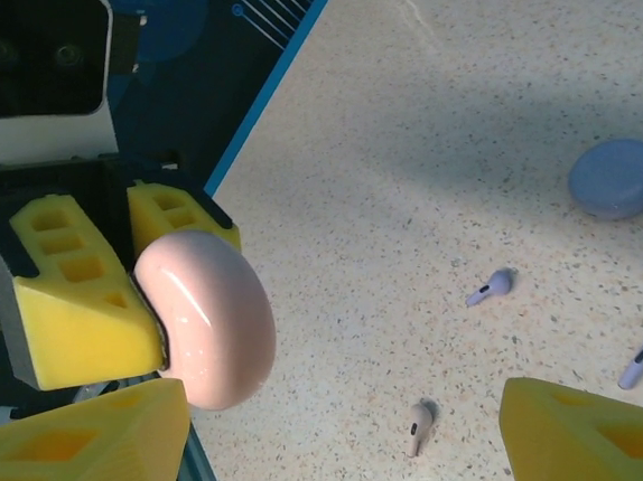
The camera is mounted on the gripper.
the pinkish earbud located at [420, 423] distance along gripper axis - 13.2cm
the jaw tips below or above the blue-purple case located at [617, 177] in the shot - Below
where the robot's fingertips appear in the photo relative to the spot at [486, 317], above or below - Below
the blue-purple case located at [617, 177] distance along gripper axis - 16.9cm
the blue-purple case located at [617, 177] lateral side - Right
